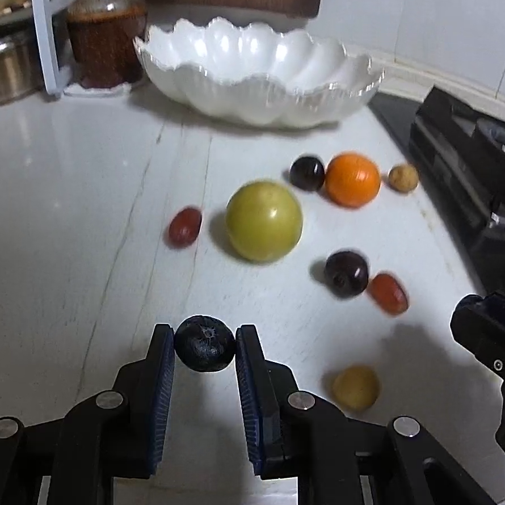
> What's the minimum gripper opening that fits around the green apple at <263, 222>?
about 4.6 cm
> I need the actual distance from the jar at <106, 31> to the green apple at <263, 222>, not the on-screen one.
about 31.1 cm
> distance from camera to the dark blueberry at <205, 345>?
about 11.7 cm
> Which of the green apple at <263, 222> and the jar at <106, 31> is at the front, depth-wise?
the green apple
